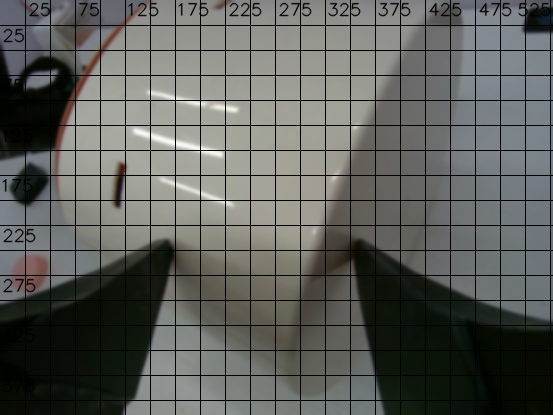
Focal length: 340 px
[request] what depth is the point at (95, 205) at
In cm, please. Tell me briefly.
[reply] I'd estimate 16.1 centimetres.
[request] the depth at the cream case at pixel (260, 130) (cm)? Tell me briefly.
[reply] About 11.8 centimetres from the camera.
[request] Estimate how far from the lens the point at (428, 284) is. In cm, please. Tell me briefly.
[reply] Estimated at 9.6 centimetres.
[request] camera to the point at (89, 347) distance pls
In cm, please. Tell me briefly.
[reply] 8.6 centimetres.
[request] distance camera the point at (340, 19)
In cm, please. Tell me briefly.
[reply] Roughly 12.7 centimetres.
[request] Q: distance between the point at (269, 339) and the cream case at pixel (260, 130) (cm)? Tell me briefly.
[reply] 7.7 centimetres or so.
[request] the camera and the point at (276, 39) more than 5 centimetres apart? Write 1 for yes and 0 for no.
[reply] 1
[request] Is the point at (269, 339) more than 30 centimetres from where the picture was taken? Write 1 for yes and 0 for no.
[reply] 0
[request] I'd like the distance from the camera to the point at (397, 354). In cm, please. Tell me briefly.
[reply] It's roughly 9.9 centimetres from the lens.
